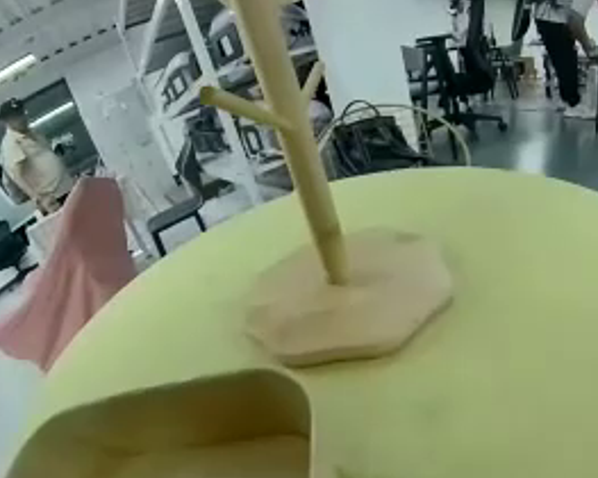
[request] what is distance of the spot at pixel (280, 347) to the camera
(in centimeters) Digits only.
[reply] 20.8
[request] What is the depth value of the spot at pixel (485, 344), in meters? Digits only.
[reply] 0.167
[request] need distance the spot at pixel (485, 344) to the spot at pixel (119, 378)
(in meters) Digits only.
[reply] 0.274
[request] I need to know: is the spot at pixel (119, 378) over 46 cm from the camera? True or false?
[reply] false
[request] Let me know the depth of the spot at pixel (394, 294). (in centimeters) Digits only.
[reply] 21.8
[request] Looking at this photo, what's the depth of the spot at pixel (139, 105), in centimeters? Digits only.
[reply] 512.7
